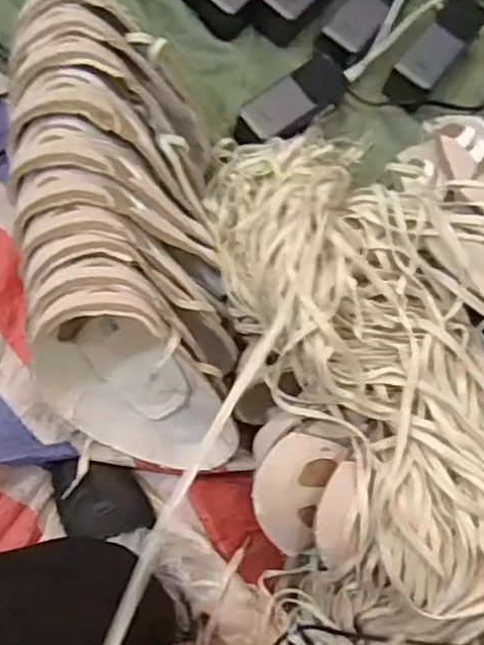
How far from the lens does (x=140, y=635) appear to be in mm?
559

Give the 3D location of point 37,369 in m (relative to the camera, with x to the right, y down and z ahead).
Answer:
(-0.206, 0.047, 0.653)

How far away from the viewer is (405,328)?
0.63 meters

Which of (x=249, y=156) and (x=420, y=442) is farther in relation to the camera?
(x=249, y=156)

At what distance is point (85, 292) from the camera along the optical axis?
0.63 metres

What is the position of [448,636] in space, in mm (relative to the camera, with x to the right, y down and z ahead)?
(176, 271, 576)

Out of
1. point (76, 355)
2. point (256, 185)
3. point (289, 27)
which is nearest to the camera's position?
point (76, 355)

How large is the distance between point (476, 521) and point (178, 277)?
1.133 feet

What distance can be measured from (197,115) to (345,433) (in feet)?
1.25

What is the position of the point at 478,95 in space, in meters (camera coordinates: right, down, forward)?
(0.275, -0.263, 0.930)

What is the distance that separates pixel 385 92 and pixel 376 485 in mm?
512

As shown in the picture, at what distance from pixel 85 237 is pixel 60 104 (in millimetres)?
132

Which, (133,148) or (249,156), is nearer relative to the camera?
(133,148)

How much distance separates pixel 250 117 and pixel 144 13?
0.19 meters

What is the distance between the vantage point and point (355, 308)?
62.6 centimetres

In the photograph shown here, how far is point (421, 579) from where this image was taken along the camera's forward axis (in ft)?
1.83

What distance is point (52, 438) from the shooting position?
0.73 metres

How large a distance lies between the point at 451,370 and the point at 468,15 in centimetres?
50.6

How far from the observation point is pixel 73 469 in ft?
2.19

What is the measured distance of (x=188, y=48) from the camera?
0.86 meters

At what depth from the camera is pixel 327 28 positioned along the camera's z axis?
2.831ft

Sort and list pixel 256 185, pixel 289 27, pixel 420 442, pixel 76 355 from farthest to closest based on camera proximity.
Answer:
pixel 289 27 → pixel 256 185 → pixel 76 355 → pixel 420 442
